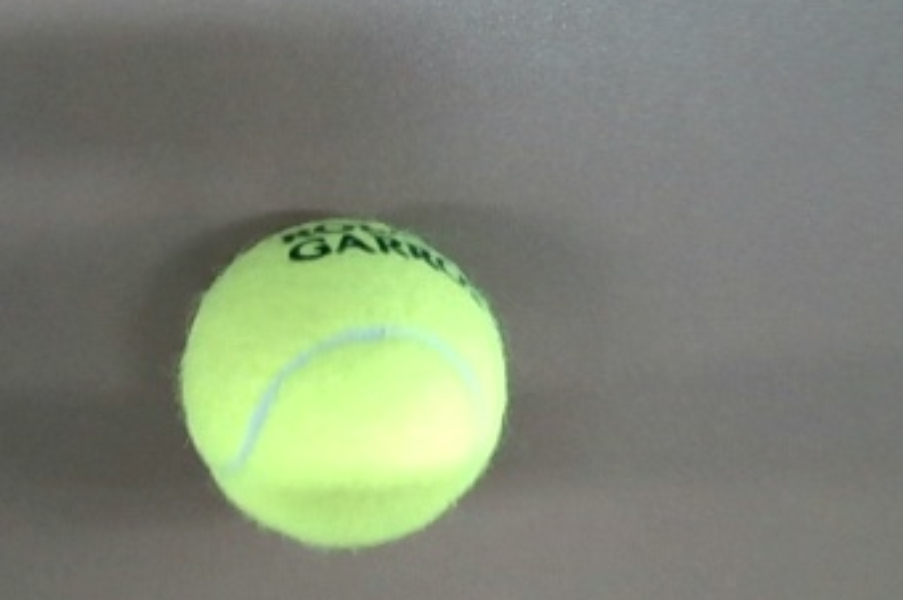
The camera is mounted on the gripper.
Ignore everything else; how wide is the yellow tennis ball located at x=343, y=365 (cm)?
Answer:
6.5
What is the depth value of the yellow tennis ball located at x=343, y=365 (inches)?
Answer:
7.6
